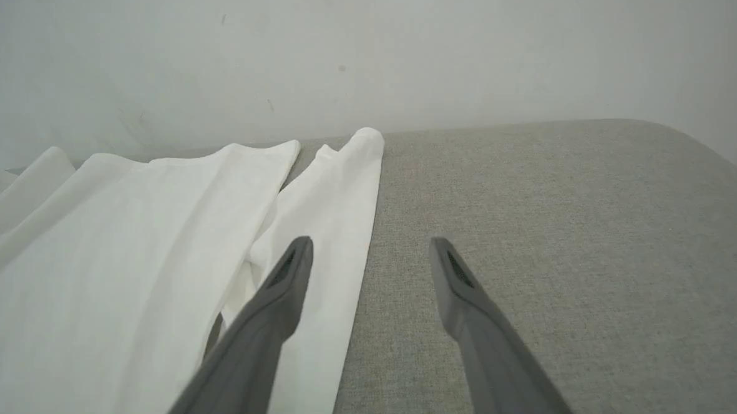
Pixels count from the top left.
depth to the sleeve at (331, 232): 0.23m
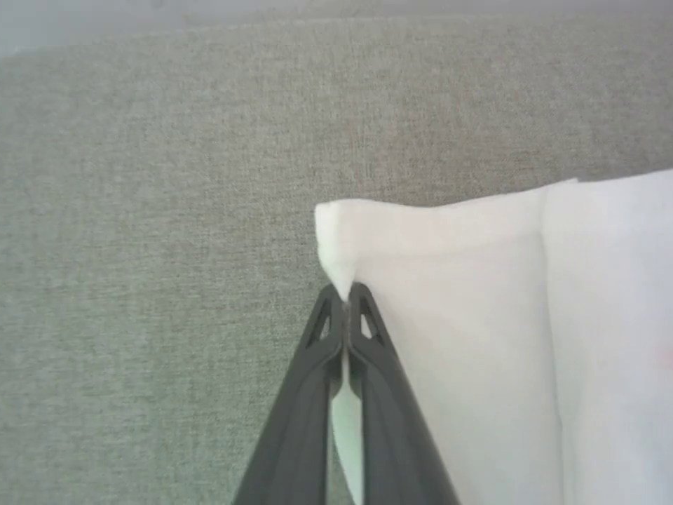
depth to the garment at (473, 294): 0.12m
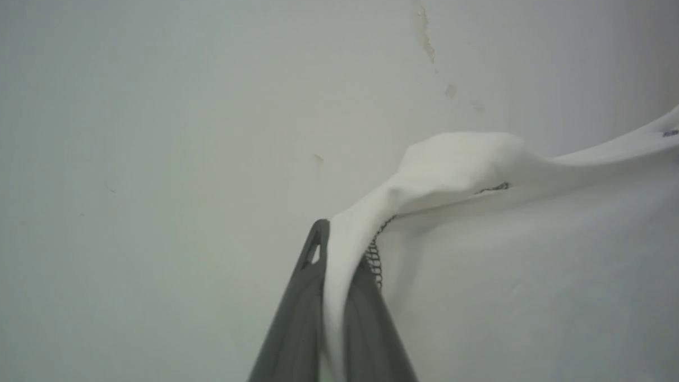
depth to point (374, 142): 0.42m
